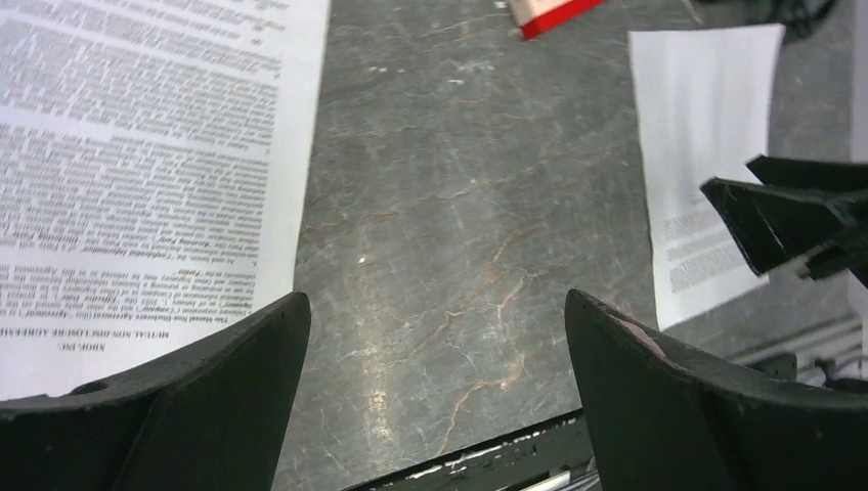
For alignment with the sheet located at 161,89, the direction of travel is left.
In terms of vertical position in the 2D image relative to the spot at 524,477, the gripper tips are further up.
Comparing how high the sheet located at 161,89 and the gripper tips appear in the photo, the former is higher.
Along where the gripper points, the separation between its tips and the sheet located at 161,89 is 5.7 in.
